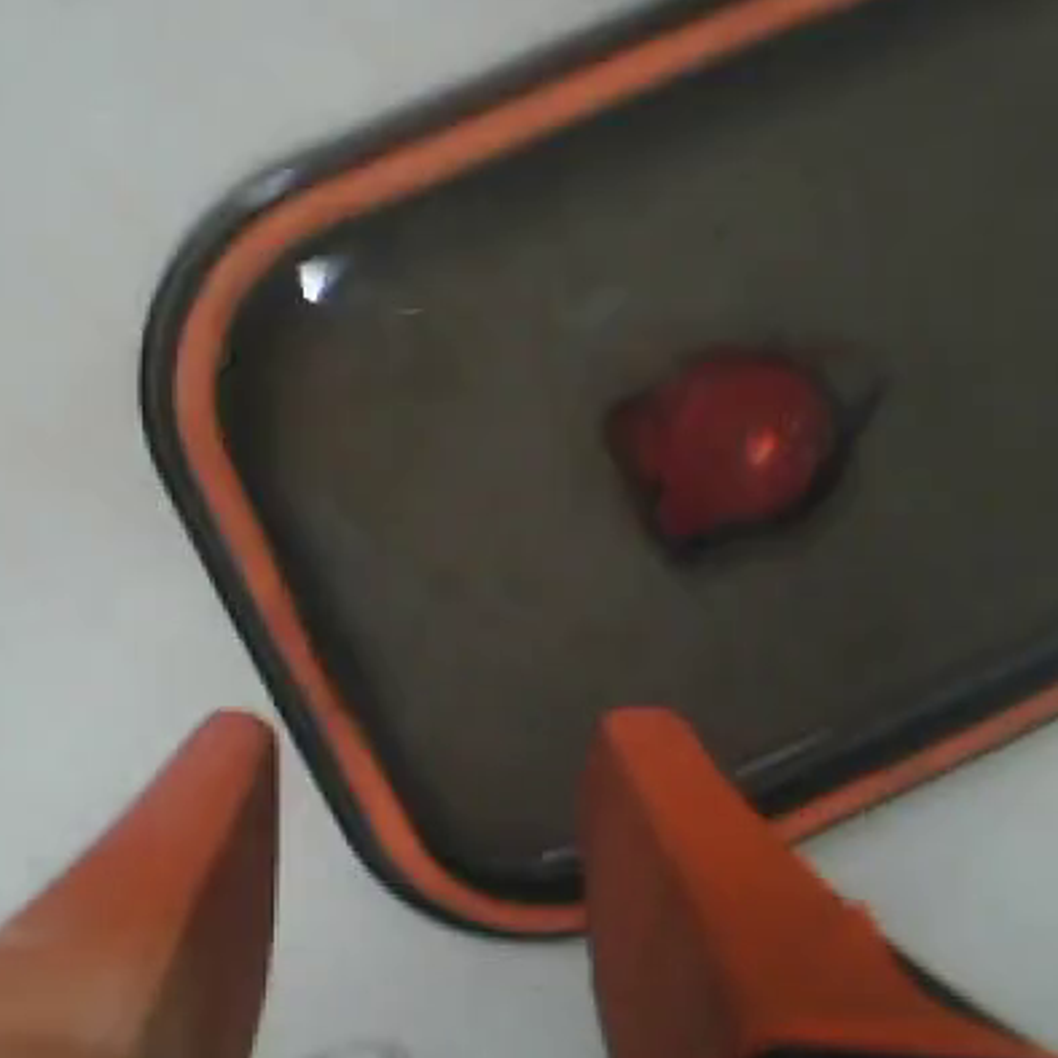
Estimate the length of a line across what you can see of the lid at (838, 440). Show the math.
Actual size: about 14.7 cm
Edge pixels: (653, 3), (972, 755)
Apparent size = sqrt((972 - 653)^2 + (755 - 3)^2) = 817 px
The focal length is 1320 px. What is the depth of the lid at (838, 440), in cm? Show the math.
Distance from the camera = focal length * actual size / apparent size = 1320 * 14.7 / 817 = 23.8 cm
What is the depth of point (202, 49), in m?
0.21
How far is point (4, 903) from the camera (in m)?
0.23
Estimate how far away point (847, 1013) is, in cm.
7.3
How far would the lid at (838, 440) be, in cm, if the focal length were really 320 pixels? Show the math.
Distance from the camera = focal length * actual size / apparent size = 320 * 14.7 / 817 = 5.8 cm
